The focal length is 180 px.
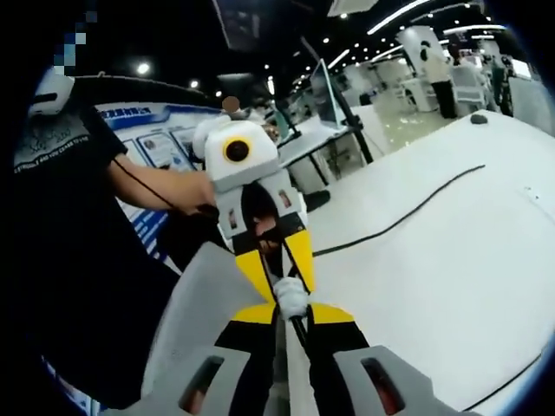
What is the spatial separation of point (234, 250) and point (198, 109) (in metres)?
3.550

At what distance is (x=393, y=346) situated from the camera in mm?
158

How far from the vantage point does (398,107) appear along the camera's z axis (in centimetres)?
327.0

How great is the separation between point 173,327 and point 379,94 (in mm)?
6034

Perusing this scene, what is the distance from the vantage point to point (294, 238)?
16.7 centimetres

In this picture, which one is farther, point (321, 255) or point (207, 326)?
point (321, 255)

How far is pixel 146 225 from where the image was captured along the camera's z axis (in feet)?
4.058

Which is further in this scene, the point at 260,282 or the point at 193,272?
the point at 193,272

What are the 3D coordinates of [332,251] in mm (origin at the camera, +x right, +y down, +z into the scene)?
(97, 75, 364)

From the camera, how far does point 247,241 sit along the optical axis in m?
0.168

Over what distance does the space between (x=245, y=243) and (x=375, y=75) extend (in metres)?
5.994

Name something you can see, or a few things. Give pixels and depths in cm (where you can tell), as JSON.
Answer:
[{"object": "thin black cable", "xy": [299, 332]}, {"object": "gland", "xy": [292, 297], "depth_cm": 11.1}]

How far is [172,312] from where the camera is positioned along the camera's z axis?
226 millimetres

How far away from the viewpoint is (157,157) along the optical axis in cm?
165.4

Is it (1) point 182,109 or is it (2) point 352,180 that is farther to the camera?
(1) point 182,109

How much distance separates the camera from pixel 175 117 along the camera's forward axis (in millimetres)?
2090

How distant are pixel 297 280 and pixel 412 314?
193 mm

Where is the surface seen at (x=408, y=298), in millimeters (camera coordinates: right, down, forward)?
(176, 119, 199)
